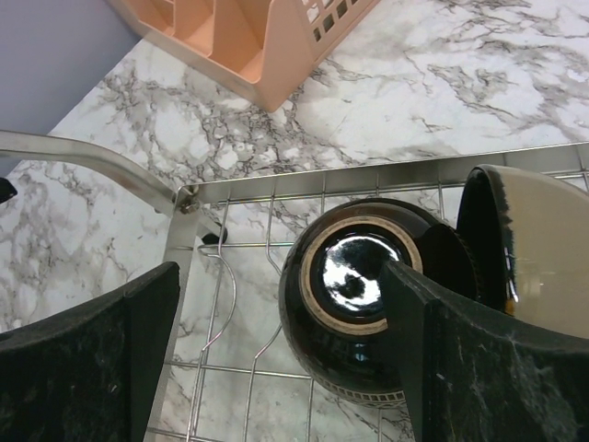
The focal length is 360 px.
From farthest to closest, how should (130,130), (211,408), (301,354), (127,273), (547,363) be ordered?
(130,130), (127,273), (211,408), (301,354), (547,363)

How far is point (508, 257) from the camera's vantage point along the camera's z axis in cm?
10.9

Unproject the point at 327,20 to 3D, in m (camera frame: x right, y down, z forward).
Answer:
(0.030, -0.198, 0.352)

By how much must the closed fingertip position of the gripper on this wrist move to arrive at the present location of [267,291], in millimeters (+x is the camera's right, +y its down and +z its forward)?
(-16, 36, 140)

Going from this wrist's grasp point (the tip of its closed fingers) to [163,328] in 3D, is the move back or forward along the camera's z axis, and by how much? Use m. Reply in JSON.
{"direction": "back", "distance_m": 0.020}

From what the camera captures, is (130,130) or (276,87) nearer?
(276,87)

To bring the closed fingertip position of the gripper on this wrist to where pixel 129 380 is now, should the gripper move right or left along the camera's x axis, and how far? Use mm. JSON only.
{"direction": "left", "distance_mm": 41}

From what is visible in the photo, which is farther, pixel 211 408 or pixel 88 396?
pixel 211 408

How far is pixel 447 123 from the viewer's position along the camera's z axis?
296mm

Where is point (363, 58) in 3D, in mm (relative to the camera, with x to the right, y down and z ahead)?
(67, -163, 357)

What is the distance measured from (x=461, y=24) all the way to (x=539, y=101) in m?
0.113

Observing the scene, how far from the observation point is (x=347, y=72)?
0.357 m

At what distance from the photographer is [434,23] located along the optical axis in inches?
13.61

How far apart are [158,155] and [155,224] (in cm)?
8.7

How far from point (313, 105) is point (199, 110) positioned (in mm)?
138

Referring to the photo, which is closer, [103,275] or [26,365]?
[26,365]

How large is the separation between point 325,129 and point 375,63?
8.6 centimetres

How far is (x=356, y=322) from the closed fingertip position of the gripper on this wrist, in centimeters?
4.3

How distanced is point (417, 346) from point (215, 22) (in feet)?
1.185

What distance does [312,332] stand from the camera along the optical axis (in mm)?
169

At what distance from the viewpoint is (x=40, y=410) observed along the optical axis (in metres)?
0.066

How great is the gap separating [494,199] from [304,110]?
262mm

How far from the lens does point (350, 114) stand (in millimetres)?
334

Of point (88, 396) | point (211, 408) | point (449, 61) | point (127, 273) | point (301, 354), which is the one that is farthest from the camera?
point (127, 273)

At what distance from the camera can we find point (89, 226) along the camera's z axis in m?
0.392

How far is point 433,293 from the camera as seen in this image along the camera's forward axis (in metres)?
0.103

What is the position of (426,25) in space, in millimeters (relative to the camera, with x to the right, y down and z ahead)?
(126, -191, 348)
